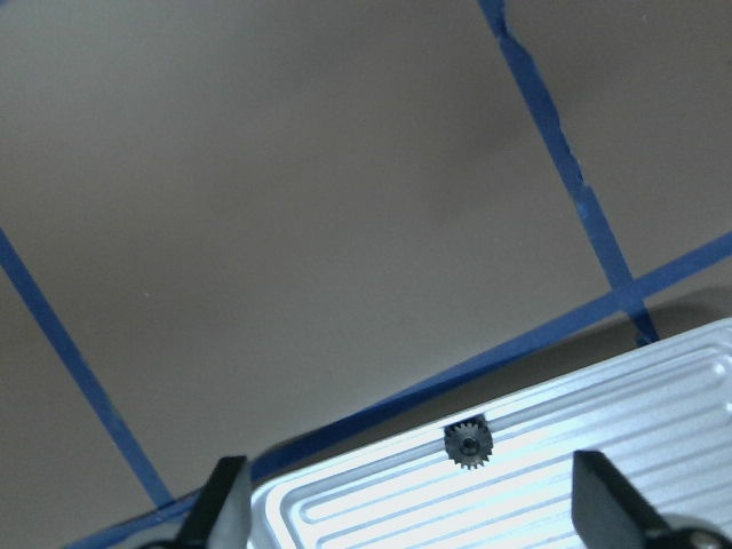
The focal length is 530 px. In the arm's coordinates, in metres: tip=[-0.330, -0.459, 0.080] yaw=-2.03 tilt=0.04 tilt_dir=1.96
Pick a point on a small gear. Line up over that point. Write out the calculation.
Small gear: at (468, 442)
Where the gripper would land: (399, 373)
Offset right in the image ≈ 0.029 m
Offset up in the image ≈ -0.028 m
Image right, in the arm's axes = (cos(yaw), sin(yaw)) = (cos(-2.03), sin(-2.03)) = (-0.443, -0.896)
Image up, in the arm's axes = (-sin(yaw), cos(yaw)) = (0.896, -0.443)
Move = offset right * image right + offset up * image up = 0.029 * (-0.443, -0.896) + (-0.028) * (0.896, -0.443) = (-0.038, -0.014) m
New position = tip + move = (-0.330, -0.459) + (-0.038, -0.014) = (-0.368, -0.473) m
Distance to move = sqrt((-0.038)^2 + (-0.014)^2) = 0.040 m
Already lined up (within 0.02 m)? 0.040 >= 0.02, so no
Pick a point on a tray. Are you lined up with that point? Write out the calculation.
Tray: at (642, 459)
Where the gripper would land: (399, 373)
Offset right in the image ≈ 0.112 m
Offset up in the image ≈ -0.043 m
Image right, in the arm's axes = (cos(yaw), sin(yaw)) = (cos(-2.03), sin(-2.03)) = (-0.443, -0.896)
Image up, in the arm's axes = (-sin(yaw), cos(yaw)) = (0.896, -0.443)
Move = offset right * image right + offset up * image up = 0.112 * (-0.443, -0.896) + (-0.043) * (0.896, -0.443) = (-0.088, -0.081) m
New position = tip + move = (-0.330, -0.459) + (-0.088, -0.081) = (-0.418, -0.540) m
Distance to move = sqrt((-0.088)^2 + (-0.081)^2) = 0.120 m
Lined up (within 0.02 m)? 0.120 >= 0.02, so no
